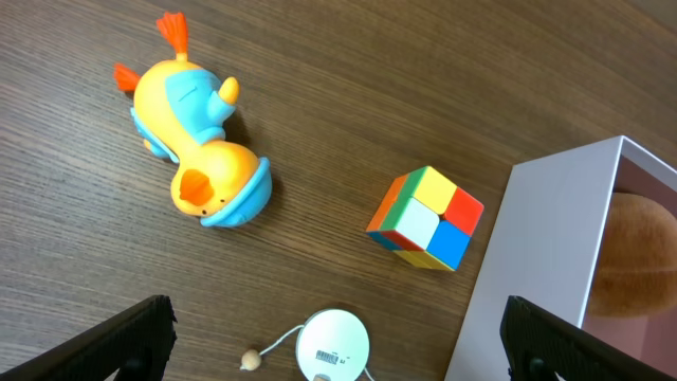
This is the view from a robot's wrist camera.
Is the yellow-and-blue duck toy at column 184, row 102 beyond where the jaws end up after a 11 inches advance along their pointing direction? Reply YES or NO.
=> NO.
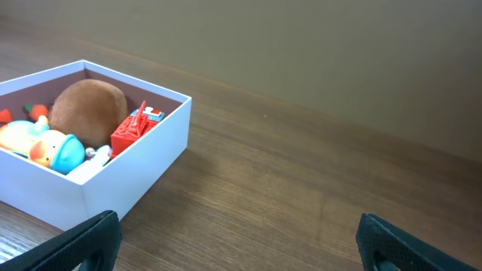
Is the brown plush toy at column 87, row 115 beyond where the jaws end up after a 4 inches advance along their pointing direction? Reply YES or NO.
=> YES.
